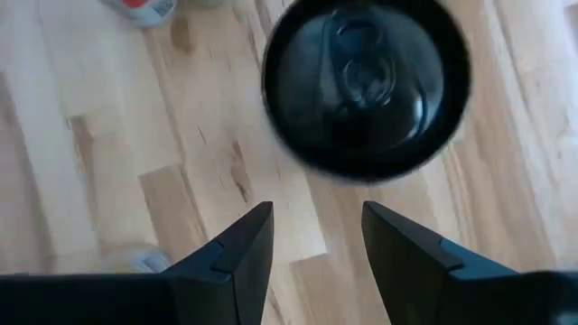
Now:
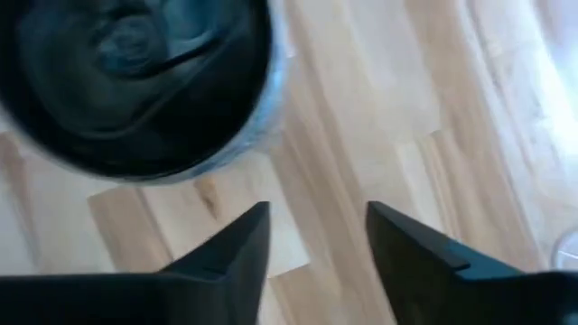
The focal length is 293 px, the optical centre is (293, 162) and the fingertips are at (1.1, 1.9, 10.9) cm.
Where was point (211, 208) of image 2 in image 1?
[243, 193]
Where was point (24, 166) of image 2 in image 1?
[93, 145]
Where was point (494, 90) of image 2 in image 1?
[521, 104]
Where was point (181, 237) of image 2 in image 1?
[215, 217]
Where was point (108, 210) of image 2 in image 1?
[155, 188]
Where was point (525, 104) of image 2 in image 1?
[552, 119]
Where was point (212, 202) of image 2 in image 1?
[244, 188]
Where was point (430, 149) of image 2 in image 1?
[452, 157]
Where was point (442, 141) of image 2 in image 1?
[464, 150]
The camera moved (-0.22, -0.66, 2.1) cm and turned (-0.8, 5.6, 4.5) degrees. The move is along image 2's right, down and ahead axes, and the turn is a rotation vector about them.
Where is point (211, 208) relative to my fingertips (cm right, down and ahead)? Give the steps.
Same point in image 1: (243, 193)
Lens distortion: small
Corrected for the turn = (243, 193) rotated by (0.8, -5.6, -4.5) degrees = (216, 195)
Disparity in y = 195 - 208 = -13 px
Pixels from centre = 195 - 162 = 33 px
Depth = (focal length × move down - pixels from centre × move ahead) / disparity = (293 × (-0.66) - 33 × 2.1) / (-13) = (-193.38 - 69.3) / (-13) = -262.68 / (-13) = 20.2 cm
Right of the camera = (x - centre x) × depth / focal length = (211 - 293) × 20.2 / 293 = -5.7 cm
Down from the camera = (y - centre y) × depth / focal length = (208 - 162) × 20.2 / 293 = 3.2 cm
Offset = (right, down, depth) - fingertips = (-5.7, 3.2, 20.2) - (1.1, 1.9, 10.9) = (-6.8, 1.3, 9.3) cm
Between the fingers? no
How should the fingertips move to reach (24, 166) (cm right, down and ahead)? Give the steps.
Same point in image 1: (93, 145)
Lens distortion: small
Corrected for the turn = (93, 145) rotated by (0.8, -5.6, -4.5) degrees = (47, 158)
Disparity in x = 47 - 24 = 23 px
Pixels from centre = 47 - 293 = -246 px
Depth = (focal length × move right - pixels from centre × move ahead) / disparity = (293 × (-0.22) - (-246) × 2.1) / 23 = (-64.46 - (-516.6)) / 23 = 452.14 / 23 = 19.7 cm
Right of the camera ≈ -18.4 cm
Down from the camera ≈ 0.3 cm
Offset = (right, down, depth) - fingertips = (-18.4, 0.3, 19.7) - (1.1, 1.9, 10.9) = (-19.5, -1.6, 8.8) cm
Between the fingers? no
